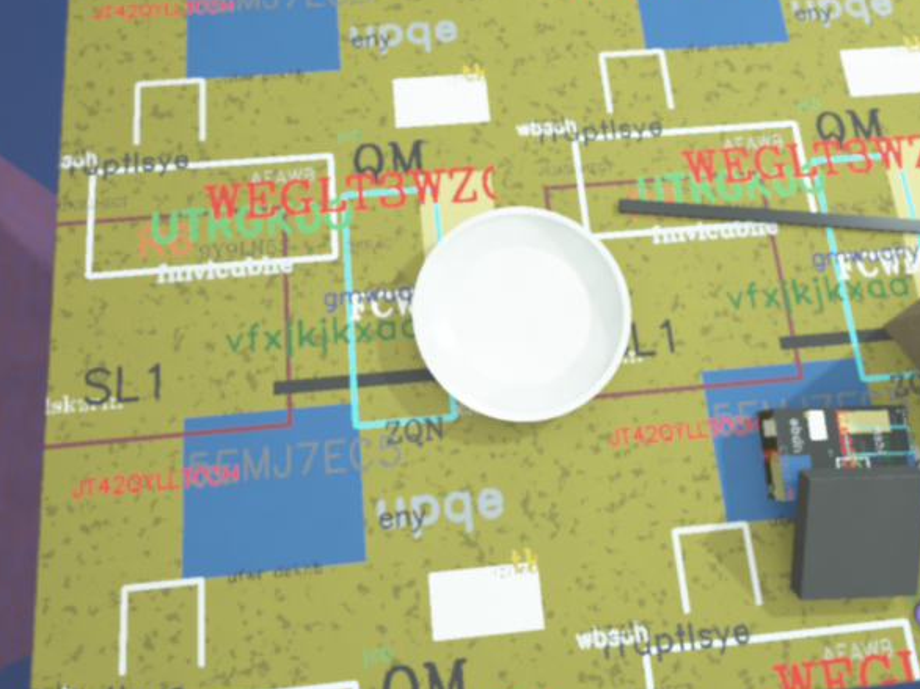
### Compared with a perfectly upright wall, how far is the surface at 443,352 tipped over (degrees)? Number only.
58

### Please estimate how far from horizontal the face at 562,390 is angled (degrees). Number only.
32

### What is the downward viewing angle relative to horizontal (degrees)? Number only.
81

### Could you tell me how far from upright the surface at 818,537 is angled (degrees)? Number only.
65

